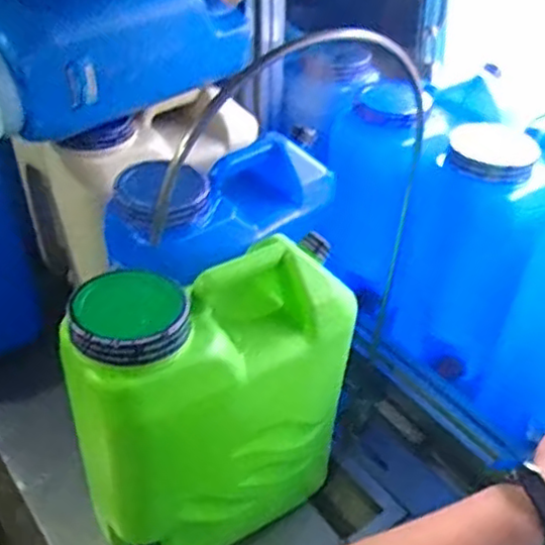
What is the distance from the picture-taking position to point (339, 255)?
3.998 feet

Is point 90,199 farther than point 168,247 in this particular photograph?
Yes

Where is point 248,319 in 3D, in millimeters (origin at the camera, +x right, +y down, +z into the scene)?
(-27, 53, 741)

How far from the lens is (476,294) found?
3.239 feet

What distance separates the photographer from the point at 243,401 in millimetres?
699

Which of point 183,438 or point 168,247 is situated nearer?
point 183,438

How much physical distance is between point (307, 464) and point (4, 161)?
655 mm

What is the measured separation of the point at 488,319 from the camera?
3.207 feet

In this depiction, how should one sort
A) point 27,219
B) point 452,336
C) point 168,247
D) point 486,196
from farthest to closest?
1. point 27,219
2. point 452,336
3. point 486,196
4. point 168,247

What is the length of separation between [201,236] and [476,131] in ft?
1.37

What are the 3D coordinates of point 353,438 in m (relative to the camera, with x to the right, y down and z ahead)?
(0.124, 0.254, 1.002)

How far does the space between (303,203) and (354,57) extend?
1.110ft

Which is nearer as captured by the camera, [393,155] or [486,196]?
[486,196]

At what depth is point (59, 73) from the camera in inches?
31.83

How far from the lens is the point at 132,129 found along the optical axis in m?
0.96

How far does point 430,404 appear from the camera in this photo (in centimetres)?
98.6

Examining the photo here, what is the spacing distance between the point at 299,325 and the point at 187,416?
0.17 m

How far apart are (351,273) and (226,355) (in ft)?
1.97

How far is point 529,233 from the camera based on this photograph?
2.875 feet

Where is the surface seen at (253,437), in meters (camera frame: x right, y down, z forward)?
(-0.021, 0.186, 0.738)

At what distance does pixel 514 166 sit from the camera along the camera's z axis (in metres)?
0.89

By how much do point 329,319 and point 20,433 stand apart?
568 millimetres

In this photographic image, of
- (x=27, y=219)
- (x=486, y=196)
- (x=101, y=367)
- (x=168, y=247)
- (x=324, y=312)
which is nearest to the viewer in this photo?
(x=101, y=367)
